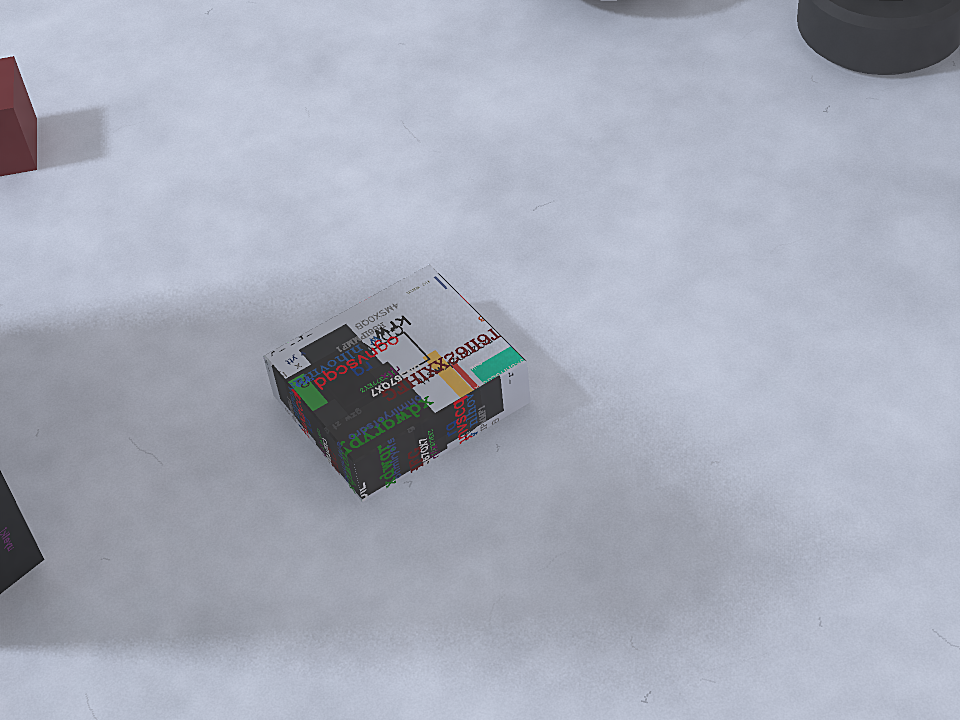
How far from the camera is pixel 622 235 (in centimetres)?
75.2

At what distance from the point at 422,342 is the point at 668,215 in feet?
0.488

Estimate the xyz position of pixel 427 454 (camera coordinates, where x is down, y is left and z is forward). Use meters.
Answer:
(0.039, 0.022, 0.668)

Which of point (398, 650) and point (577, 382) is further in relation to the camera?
point (577, 382)

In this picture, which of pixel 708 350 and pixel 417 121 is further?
pixel 417 121

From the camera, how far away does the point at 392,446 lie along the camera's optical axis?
0.650 m

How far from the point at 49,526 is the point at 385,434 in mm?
145

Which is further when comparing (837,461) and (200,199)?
(200,199)

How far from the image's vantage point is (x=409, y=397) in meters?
0.661

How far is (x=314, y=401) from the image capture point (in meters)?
0.664

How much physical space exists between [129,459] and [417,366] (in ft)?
0.424

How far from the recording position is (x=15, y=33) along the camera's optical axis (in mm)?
888

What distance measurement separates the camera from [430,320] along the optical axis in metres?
0.688

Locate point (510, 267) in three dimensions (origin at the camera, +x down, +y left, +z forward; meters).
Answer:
(-0.042, -0.014, 0.744)

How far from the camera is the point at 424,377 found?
26.28 inches

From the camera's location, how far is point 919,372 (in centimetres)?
68.5

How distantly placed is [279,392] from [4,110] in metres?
0.217
